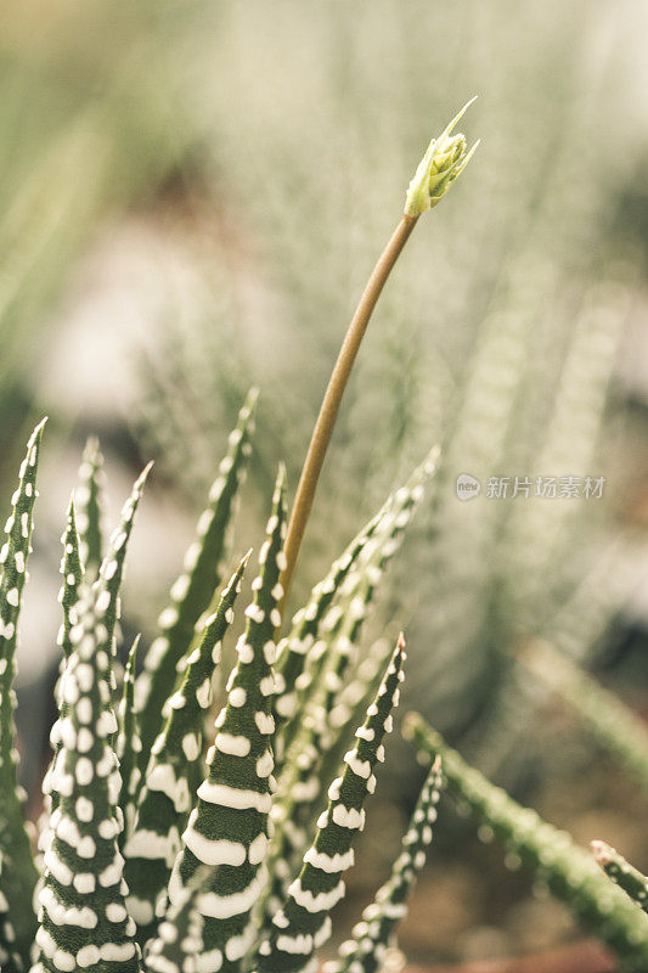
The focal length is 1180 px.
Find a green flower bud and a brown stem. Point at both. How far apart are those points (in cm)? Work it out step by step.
Green flower bud: at (438, 169), depth: about 12.4 cm
Brown stem: at (334, 398), depth: about 12.8 cm
Gap across the image: about 2.6 cm
Depth gap = 12.8 - 12.4 = 0.4 cm
Distance = sqrt(gap across the image^2 + depth gap^2) = sqrt(2.6^2 + 0.4^2) = 2.6 cm
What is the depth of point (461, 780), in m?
0.15
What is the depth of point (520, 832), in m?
0.15
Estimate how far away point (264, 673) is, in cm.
12.6
